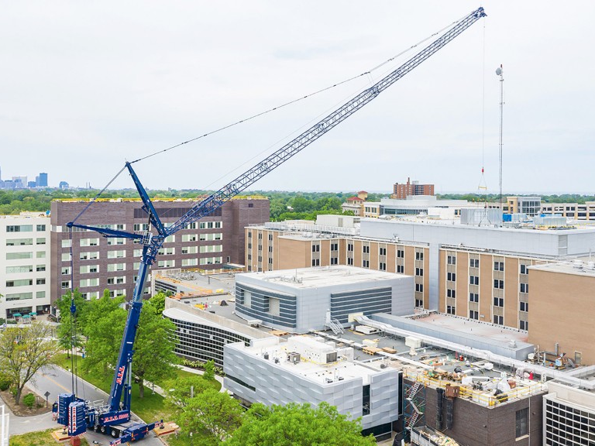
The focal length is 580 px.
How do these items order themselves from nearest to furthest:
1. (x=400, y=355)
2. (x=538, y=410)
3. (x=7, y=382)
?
(x=538, y=410) → (x=400, y=355) → (x=7, y=382)

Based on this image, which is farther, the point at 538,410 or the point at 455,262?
the point at 455,262

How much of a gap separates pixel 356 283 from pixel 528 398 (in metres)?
28.6

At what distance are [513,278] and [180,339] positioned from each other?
44.0 meters

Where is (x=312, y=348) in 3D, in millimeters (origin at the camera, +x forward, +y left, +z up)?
(55859, -1457, -12064)

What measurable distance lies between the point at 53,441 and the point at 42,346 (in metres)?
15.6

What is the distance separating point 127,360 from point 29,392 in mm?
20288

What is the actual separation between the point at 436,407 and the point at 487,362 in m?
10.1

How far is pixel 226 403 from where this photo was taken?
153 feet

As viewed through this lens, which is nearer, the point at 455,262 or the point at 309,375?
the point at 309,375

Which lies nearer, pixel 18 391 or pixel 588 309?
pixel 588 309

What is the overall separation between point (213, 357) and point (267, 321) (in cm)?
976

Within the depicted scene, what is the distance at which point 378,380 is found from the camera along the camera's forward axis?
51407 mm

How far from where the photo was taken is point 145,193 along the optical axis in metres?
65.8

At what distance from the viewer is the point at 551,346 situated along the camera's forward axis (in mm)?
57571

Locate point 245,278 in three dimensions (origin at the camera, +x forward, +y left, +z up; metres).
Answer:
(76.72, 6.91, -7.33)

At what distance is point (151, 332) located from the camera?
66.2m

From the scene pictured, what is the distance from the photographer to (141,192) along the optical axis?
6555cm

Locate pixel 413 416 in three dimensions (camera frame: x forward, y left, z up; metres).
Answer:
(50.62, -10.14, -16.99)

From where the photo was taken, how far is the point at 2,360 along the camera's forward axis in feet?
216

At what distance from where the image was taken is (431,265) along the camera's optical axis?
7864 centimetres

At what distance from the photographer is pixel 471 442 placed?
151 ft

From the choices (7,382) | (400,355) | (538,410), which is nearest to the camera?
(538,410)
